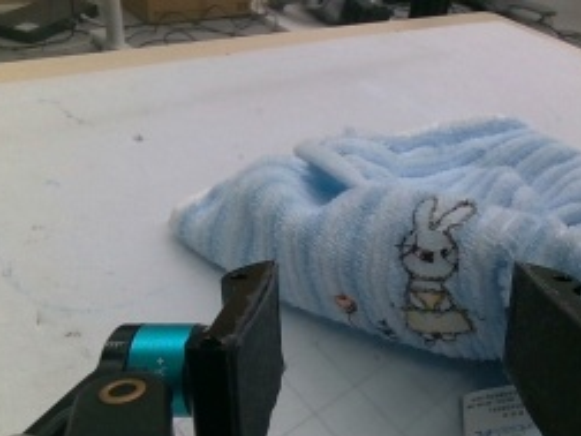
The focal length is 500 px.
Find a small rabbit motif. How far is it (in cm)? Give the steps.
Position in the image: (436, 317)
Opposite edges: (435, 340), (438, 215)
Span in pixels = √((438 − 435)² + (340 − 215)²) = 125 px
Actual span ≈ 4.5 cm
Distance = focal length × actual span ÷ span in pixels = 500 × 4.5 ÷ 125 = 18.0 cm
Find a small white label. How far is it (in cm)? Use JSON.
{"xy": [496, 418], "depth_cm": 18.0}
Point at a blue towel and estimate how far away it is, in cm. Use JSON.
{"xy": [395, 220], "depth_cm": 17.4}
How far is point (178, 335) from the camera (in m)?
0.080
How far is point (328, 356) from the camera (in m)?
0.194
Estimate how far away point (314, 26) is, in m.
2.292
